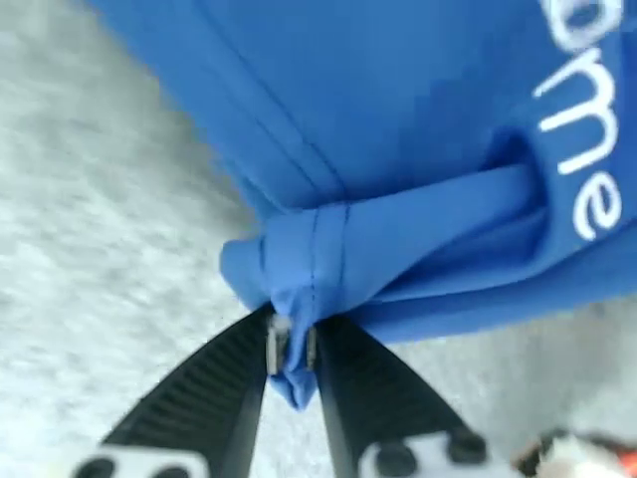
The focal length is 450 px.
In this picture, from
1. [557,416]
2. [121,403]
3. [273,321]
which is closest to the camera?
[273,321]

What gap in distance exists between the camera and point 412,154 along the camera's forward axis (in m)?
0.129

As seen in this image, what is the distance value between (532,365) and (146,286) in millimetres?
169

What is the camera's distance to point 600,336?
19.7 cm

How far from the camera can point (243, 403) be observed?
3.65 inches

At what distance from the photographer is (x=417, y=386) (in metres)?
0.096

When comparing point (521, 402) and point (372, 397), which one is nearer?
point (372, 397)

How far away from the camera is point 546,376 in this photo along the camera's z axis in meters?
0.214

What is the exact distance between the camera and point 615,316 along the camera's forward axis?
189 millimetres

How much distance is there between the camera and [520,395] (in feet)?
0.724

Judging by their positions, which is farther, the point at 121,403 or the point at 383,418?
the point at 121,403

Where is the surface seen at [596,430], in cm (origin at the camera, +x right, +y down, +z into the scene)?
(17.0, 11.5, 26.7)

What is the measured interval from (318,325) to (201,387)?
40 mm

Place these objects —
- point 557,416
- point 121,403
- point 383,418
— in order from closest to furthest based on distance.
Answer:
point 383,418 < point 121,403 < point 557,416

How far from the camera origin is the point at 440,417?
0.087 metres

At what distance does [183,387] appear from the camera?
0.095 m

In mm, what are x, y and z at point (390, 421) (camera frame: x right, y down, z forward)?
(15, 36, 87)

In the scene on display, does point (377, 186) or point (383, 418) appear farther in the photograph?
point (377, 186)

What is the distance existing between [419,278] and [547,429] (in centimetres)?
18.7

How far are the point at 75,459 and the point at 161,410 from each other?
19 mm

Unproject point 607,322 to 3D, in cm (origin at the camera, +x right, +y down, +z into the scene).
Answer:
(12.5, 3.6, 19.1)
